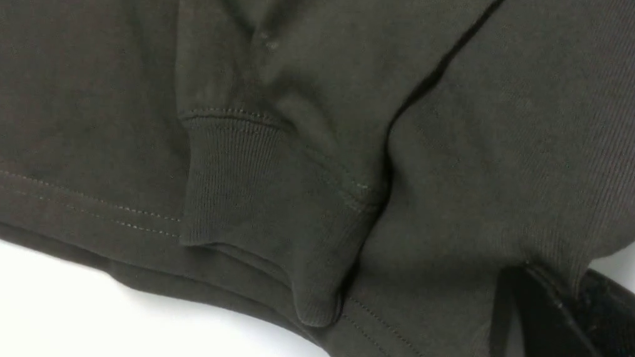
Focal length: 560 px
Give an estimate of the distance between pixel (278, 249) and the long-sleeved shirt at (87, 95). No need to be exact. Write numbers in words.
Ten centimetres.
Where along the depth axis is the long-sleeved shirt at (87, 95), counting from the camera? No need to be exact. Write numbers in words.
Twenty-three centimetres.
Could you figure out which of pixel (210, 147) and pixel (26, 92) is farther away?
Pixel (26, 92).
